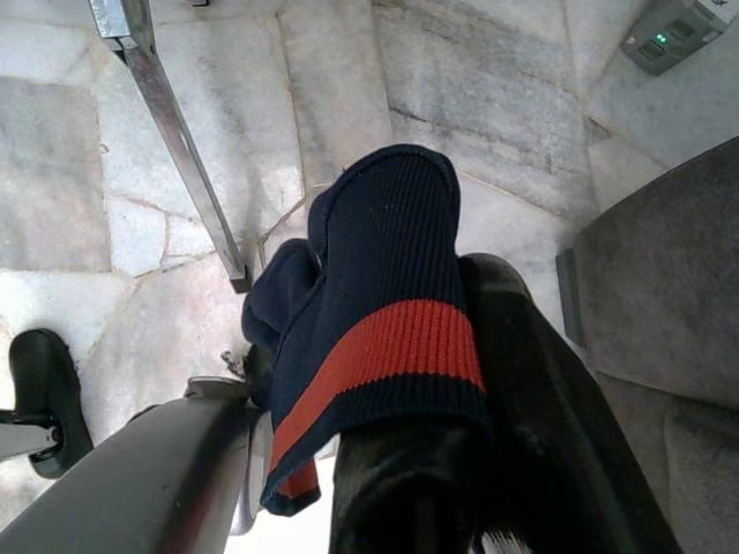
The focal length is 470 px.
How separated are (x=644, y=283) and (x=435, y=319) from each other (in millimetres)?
476

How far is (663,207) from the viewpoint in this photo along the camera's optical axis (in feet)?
1.435

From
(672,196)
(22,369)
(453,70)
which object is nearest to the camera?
(672,196)

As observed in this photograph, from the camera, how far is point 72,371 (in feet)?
1.988

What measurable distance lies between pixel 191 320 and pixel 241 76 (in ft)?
1.117

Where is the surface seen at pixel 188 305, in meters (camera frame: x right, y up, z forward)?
(-0.244, -0.043, 0.626)

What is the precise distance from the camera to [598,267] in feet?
1.779

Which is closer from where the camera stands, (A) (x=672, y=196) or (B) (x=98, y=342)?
(A) (x=672, y=196)

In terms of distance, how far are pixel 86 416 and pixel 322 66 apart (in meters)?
0.569

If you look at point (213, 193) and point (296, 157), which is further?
point (296, 157)

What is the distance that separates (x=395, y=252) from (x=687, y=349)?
0.448m

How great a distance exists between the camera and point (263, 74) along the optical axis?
644 mm

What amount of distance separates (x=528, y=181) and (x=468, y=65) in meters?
0.192

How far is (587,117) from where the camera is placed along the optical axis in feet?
2.300

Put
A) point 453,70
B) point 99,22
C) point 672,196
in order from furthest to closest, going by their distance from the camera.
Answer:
point 453,70 → point 672,196 → point 99,22

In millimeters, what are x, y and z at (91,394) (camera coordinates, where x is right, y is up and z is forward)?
(-366, -158, 611)

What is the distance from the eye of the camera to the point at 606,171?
0.703 meters

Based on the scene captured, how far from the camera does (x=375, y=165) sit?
95mm

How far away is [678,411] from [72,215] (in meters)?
0.736

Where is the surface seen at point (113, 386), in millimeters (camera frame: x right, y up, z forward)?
(-339, -148, 614)

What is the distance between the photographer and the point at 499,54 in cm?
68.7

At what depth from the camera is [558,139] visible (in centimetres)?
69.6
